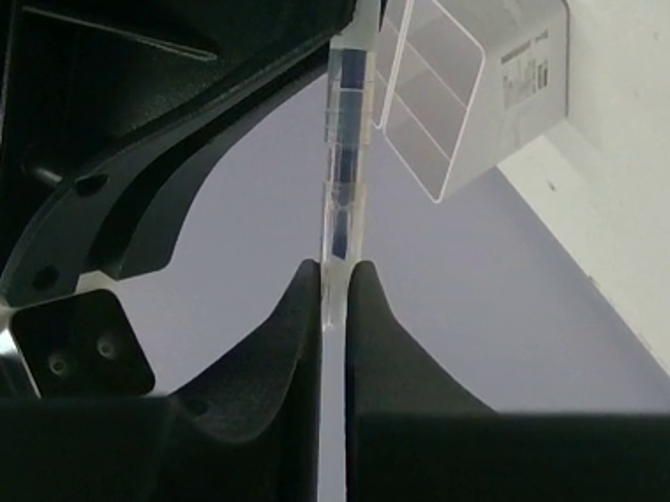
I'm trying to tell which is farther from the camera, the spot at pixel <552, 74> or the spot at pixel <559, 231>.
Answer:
The spot at pixel <559, 231>
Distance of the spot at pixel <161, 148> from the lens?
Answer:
6.5in
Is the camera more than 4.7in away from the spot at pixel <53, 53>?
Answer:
Yes
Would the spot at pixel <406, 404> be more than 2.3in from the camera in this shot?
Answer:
Yes
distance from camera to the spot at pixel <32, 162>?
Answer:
6.7in
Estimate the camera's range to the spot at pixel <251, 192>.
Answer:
39.1in
